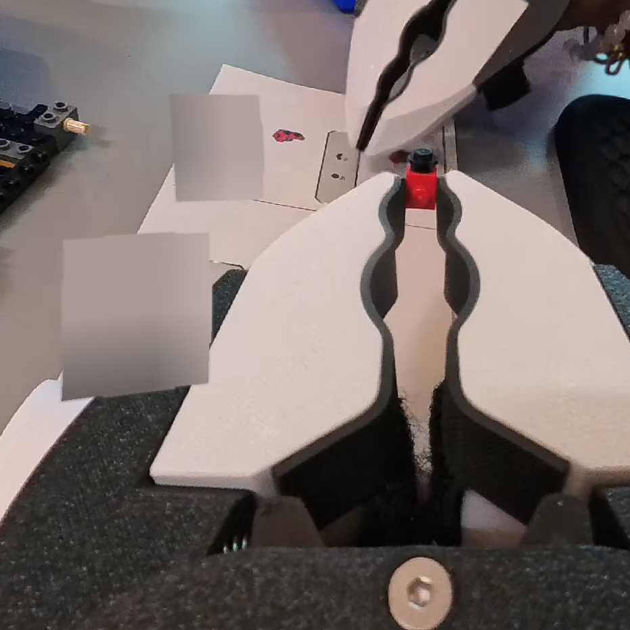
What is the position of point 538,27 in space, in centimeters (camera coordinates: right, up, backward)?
(9.1, 11.7, -19.2)

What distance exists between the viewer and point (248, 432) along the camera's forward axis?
2.97 inches

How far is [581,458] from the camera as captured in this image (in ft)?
0.210

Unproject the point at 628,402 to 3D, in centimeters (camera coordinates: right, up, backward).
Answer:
(4.1, -1.1, -6.8)

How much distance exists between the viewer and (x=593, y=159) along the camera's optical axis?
249 mm

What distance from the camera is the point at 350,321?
0.285 feet

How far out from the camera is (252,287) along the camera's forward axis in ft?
0.316

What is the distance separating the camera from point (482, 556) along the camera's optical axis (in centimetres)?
5.6

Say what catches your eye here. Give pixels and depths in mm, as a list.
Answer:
- small red plate [419, 190]: 132 mm
- white booklet [296, 107]: 276 mm

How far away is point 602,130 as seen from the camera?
26.4 cm

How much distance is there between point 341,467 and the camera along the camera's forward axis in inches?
2.93
